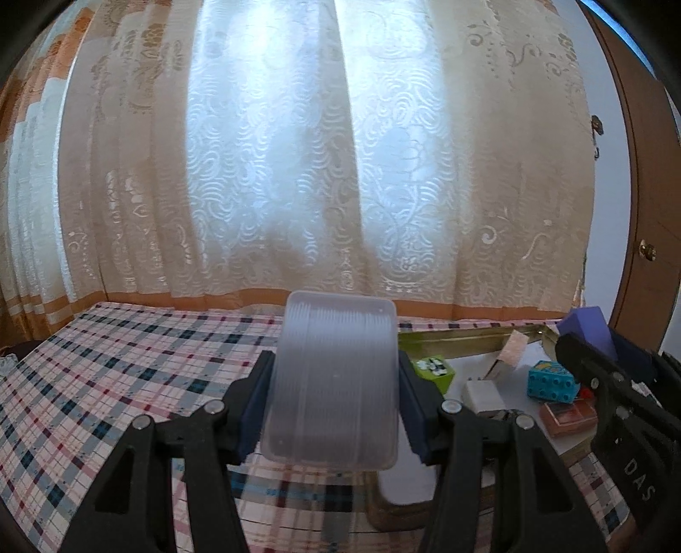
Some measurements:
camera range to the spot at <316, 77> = 10.6 inches
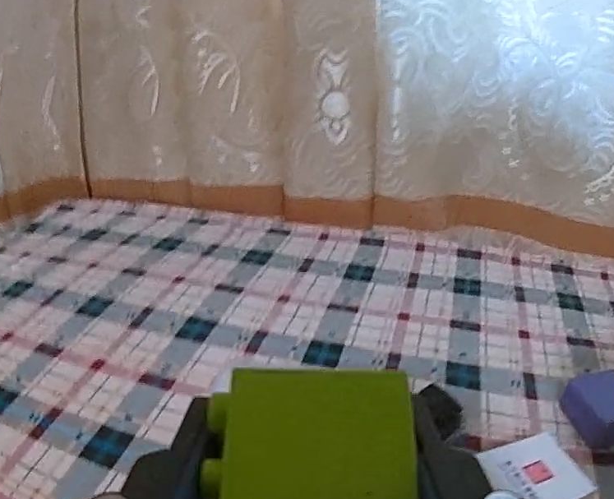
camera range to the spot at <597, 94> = 13.9 inches
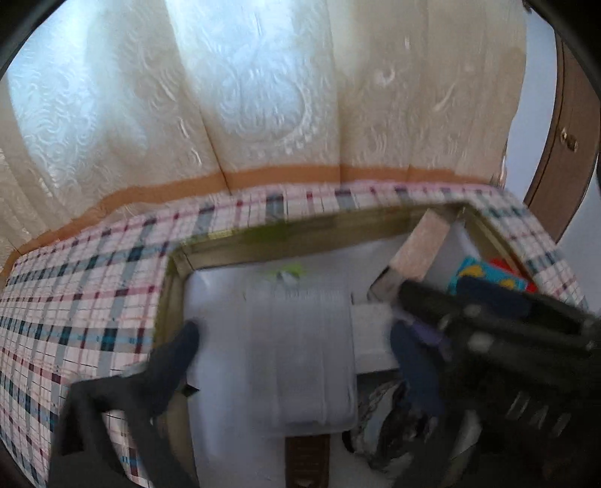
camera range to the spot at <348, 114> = 8.7 inches
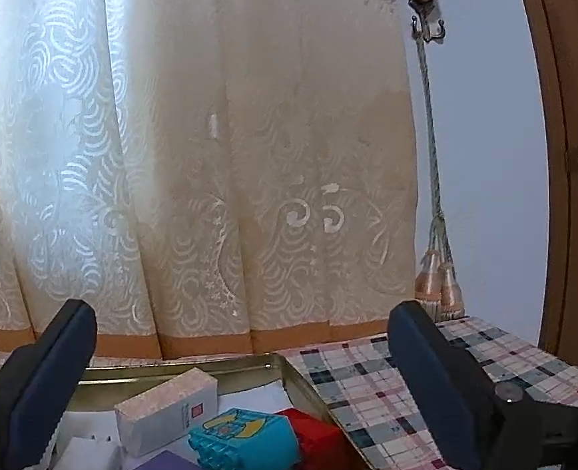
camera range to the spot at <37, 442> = 2.6 inches
